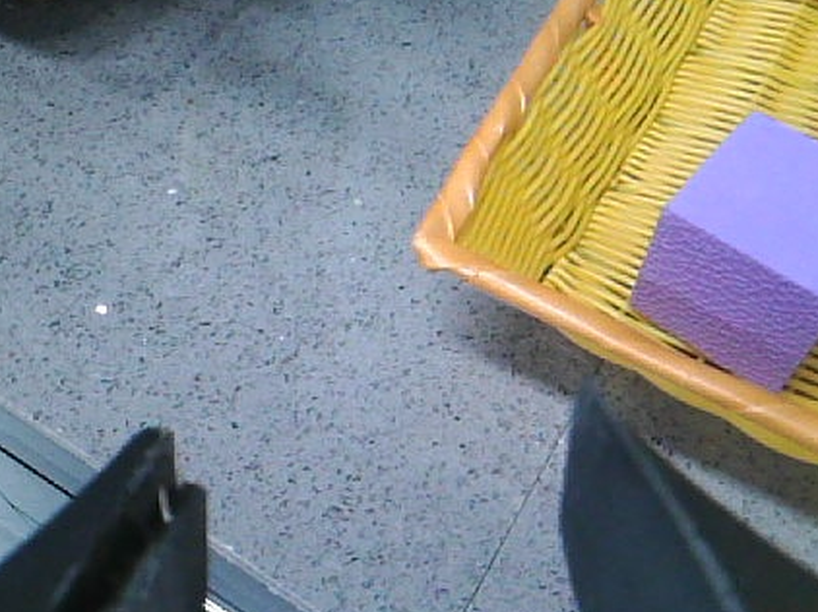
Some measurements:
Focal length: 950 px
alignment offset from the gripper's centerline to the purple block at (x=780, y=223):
5.1 inches to the right; 1.4 inches down.
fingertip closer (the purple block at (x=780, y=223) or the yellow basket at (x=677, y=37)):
The purple block.
